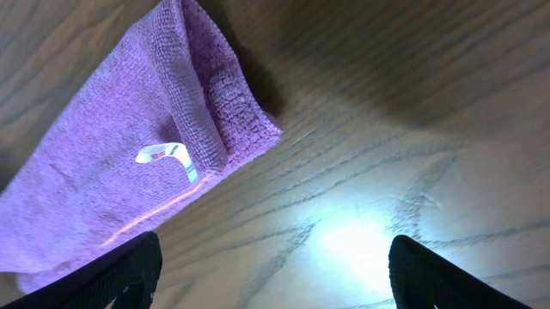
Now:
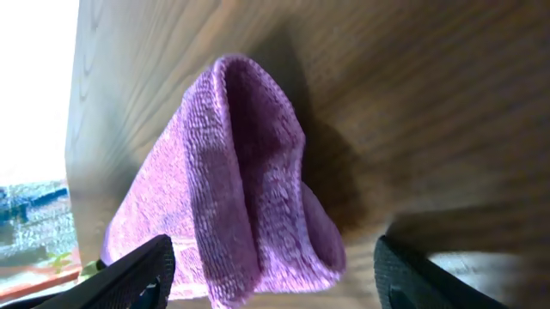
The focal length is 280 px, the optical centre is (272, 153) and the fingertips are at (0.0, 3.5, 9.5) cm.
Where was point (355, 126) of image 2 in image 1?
[270, 46]
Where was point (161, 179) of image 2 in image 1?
[92, 125]
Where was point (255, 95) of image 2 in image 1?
[193, 29]
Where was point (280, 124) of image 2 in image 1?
[217, 50]
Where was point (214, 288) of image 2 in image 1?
[204, 160]
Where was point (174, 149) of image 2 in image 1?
[116, 85]
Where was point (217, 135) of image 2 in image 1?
[181, 52]
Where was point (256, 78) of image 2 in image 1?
[195, 14]
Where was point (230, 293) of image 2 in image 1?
[216, 161]
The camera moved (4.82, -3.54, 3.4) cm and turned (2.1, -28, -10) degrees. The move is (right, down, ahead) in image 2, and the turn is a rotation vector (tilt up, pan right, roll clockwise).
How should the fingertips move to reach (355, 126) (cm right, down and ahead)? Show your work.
Match in image 1: (270, 46)
Lens distortion: small
Without the rotation = (270, 46) rotated by (-2.1, 28, 10) degrees = (438, 58)
Parallax in x = 438 - 355 = 83 px
Pixels from centre = 438 - 272 = 166 px
Depth = (focal length * move right - pixels from centre * move ahead) / parallax = (280 * 4.82 - 166 * 3.4) / 83 = (1349.6 - 564.4) / 83 = 785.2 / 83 = 9.5 cm
Right of the camera = (x - centre x) * depth / focal length = (355 - 272) * 9.5 / 280 = 2.8 cm
Down from the camera = (y - centre y) * depth / focal length = (126 - 153) * 9.5 / 280 = -0.9 cm
From the fingertips = (right, down, depth) - fingertips = (2.8, -0.9, 9.5) - (0.0, 3.5, 9.5) = (2.8, -4.4, 0.0) cm
Is that point where the fingertips would close? no
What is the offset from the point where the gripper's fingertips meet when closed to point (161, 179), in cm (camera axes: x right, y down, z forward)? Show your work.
Match in image 1: (92, 125)
Lens distortion: small
Without the rotation = (92, 125) rotated by (-2.1, 28, 10) degrees = (254, 124)
Parallax in x = 254 - 161 = 93 px
Pixels from centre = 254 - 272 = -18 px
Depth = (focal length * move right - pixels from centre * move ahead) / parallax = (280 * 4.82 - (-18) * 3.4) / 93 = (1349.6 - (-61.2)) / 93 = 1410.8 / 93 = 15.2 cm
Right of the camera = (x - centre x) * depth / focal length = (161 - 272) * 15.2 / 280 = -6.0 cm
Down from the camera = (y - centre y) * depth / focal length = (179 - 153) * 15.2 / 280 = 1.4 cm
From the fingertips = (right, down, depth) - fingertips = (-6.0, 1.4, 15.2) - (0.0, 3.5, 9.5) = (-6.0, -2.1, 5.7) cm
Is that point where the fingertips would close? no
